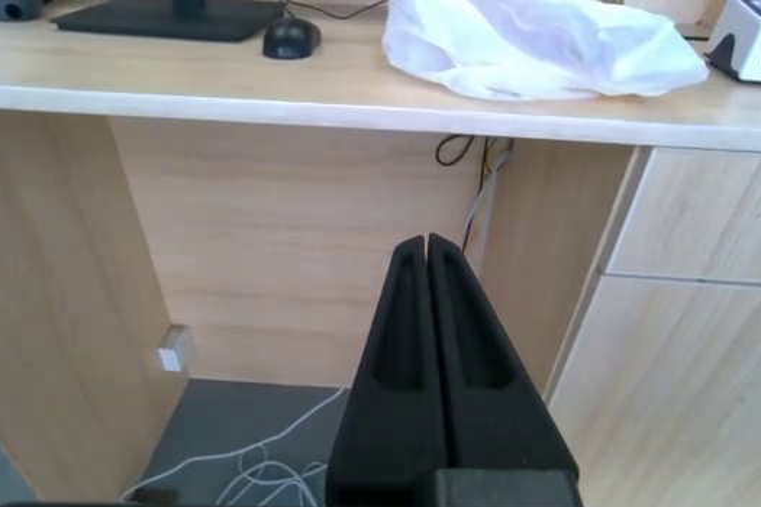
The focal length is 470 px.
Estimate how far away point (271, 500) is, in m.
1.11
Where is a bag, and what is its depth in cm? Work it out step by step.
Position in the image: (538, 52)
Edge pixels: (384, 50), (693, 50)
Size in the image = 693 - 384 = 309 px
True size ≈ 24.6 cm
Depth = focal length × true size / size in the image = 470 × 24.6 / 309 = 37.4 cm
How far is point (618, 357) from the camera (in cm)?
55.9
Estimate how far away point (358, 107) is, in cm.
37.4
